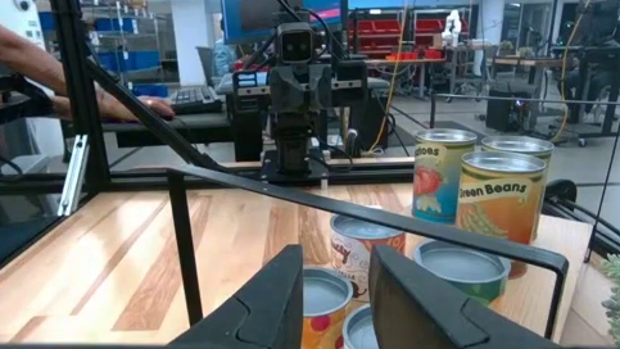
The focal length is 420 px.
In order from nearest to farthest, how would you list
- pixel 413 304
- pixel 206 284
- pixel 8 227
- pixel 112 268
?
pixel 413 304 < pixel 206 284 < pixel 112 268 < pixel 8 227

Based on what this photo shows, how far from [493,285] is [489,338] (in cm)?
23.1

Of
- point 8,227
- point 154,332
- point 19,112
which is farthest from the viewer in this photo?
point 8,227

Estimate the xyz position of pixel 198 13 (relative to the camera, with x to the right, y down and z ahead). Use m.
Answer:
(-0.998, -1.431, 3.726)

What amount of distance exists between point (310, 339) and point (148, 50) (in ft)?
12.76

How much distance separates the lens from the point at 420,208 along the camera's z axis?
1.627 feet

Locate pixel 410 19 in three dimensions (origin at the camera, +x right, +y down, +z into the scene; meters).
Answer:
(0.867, -1.343, 3.695)

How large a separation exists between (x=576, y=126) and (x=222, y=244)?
12.652 feet

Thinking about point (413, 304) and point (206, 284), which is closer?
point (413, 304)

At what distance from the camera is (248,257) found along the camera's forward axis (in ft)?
1.61

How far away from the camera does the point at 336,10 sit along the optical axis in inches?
47.29

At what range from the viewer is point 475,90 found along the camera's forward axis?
3606 millimetres

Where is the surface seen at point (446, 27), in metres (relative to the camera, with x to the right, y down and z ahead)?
(1.158, -1.252, 3.629)

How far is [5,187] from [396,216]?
89.8 centimetres

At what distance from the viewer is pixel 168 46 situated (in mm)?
3811

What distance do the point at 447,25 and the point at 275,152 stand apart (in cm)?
328.7

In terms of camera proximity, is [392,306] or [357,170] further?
[357,170]

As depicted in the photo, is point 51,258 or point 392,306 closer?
point 392,306

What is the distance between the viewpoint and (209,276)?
1.479 feet

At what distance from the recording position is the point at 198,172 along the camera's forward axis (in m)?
0.24

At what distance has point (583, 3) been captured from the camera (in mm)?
3408

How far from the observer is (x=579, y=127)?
139.38 inches

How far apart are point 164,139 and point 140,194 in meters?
0.12
